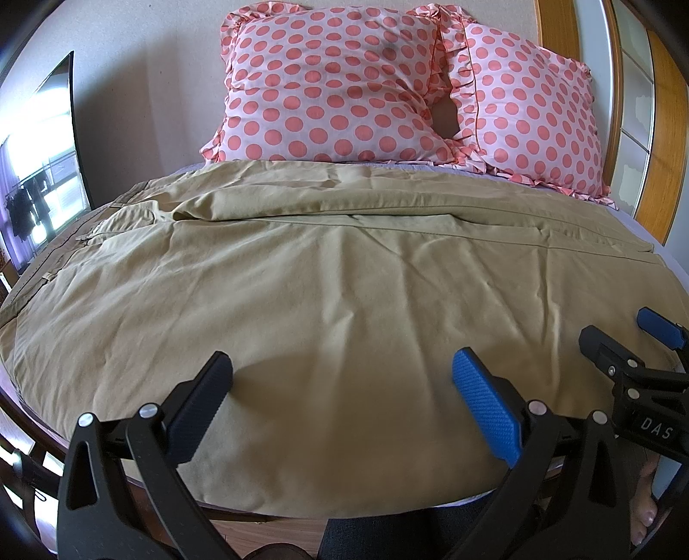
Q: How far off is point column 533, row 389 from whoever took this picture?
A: 9.4 cm.
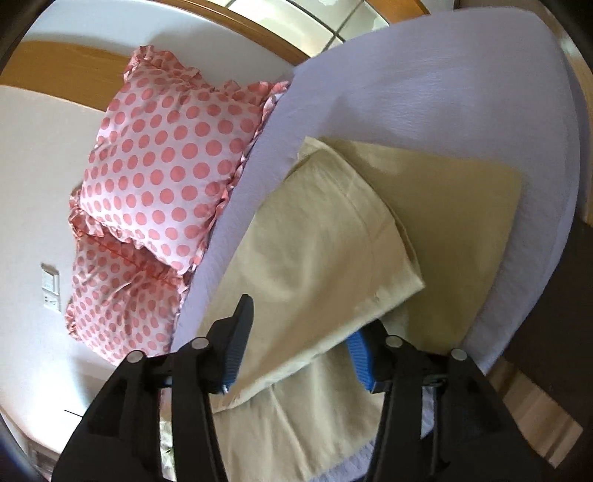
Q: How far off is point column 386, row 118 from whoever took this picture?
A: 14.3 cm.
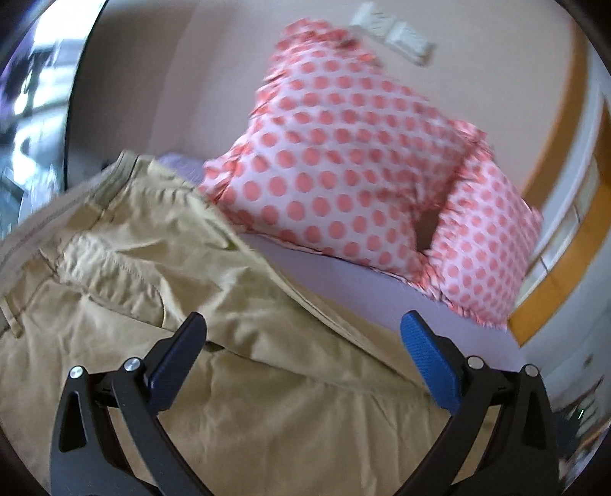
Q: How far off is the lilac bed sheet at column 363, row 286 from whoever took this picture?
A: 36.9 cm.
